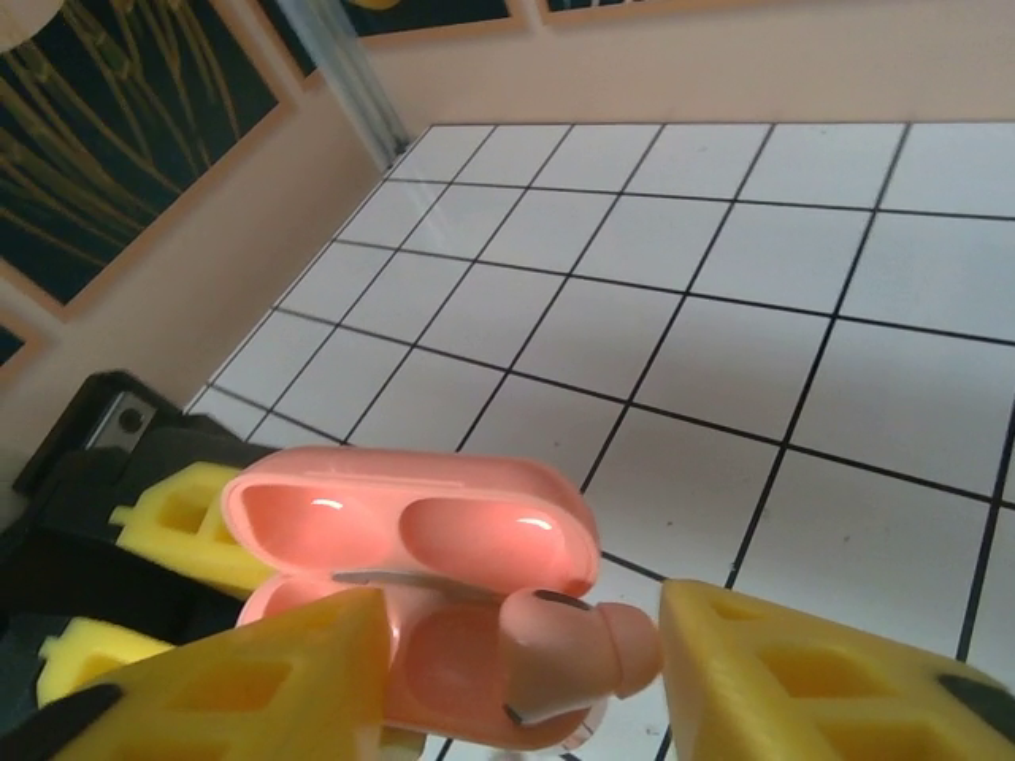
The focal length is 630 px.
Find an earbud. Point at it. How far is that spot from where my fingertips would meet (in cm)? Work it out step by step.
Where the fingertips would meet: pixel (521, 618), depth ≈ 9.3 cm
Earbud: pixel (573, 653), depth ≈ 7.5 cm
Ahead = object depth - fingertip depth = 7.5 - 9.3 = -1.8 cm
Right of the fingertips ≈ 0.6 cm
Down from the fingertips ≈ -0.2 cm
Distance = √(ahead² + right² + down²) = √((-1.8)² + 0.6² + (-0.2)²) = 1.9 cm
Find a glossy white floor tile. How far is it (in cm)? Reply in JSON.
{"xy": [854, 522], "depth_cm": 32.0}
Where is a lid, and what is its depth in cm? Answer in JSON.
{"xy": [498, 523], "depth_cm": 8.7}
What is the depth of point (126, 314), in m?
0.605
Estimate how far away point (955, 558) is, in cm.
29.5
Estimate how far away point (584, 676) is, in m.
0.075
